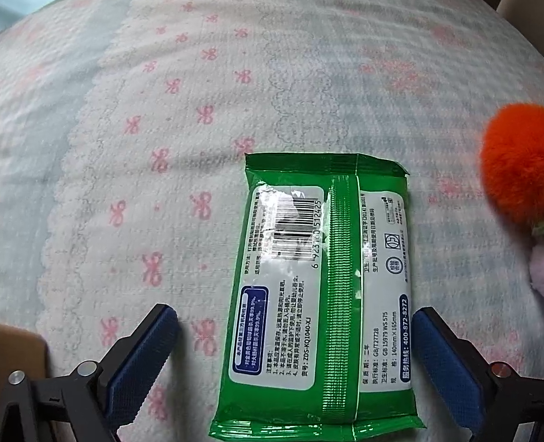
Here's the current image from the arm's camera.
Query: Which is the far one, the point at (47, 250) or the point at (370, 426)?
Result: I think the point at (47, 250).
Query: Is the point at (265, 109) or is the point at (134, 394) the farther one from the camera?
Result: The point at (265, 109) is further.
Query: Please identify which of the point at (434, 352) and the point at (236, 149) is nearest the camera.
Result: That's the point at (434, 352).
Query: How distant is the point at (434, 352) from the point at (236, 149) in centimeters?
Result: About 14.8 cm.
Query: What's the depth of the point at (306, 306) in this frame in centimeters?
Result: About 11.1 cm from the camera.
